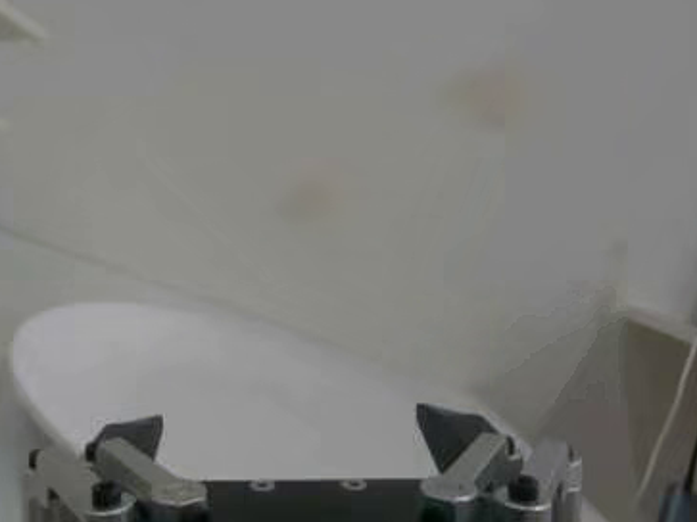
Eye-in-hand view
**Question:** What distance is the spot at pixel 361,354 from the camera at (millimeters)? No need to be exact. Digits only.
**Answer:** 749

**Question:** Estimate, in the real 3D scene, the distance from the spot at pixel 505,93 to the spot at pixel 271,12. Give it in millimeters. No need to be exact. Digits only.
**Answer:** 277

**Question:** How far back from the lens is the spot at pixel 52,189 (millimeters)? No need to be exact. Digits only.
**Answer:** 658

**Question:** Depth reading at the spot at pixel 505,93 (millimeters)? No need to be exact. Digits only.
**Answer:** 747

**Question:** Find the distance between the spot at pixel 271,12 and the camera. Give it in millimeters. No need to be exact. Digits only.
**Answer:** 684

**Question:** What's the camera depth reading for the spot at pixel 511,114 (millimeters)? No need to be exact. Digits only.
**Answer:** 751

**Question:** Estimate how far from the lens the spot at pixel 192,254 is. Give it in millimeters. No need to be exact. Digits only.
**Answer:** 699

**Question:** Camera distance of the spot at pixel 490,68 (millimeters)? No need to be exact. Digits only.
**Answer:** 740

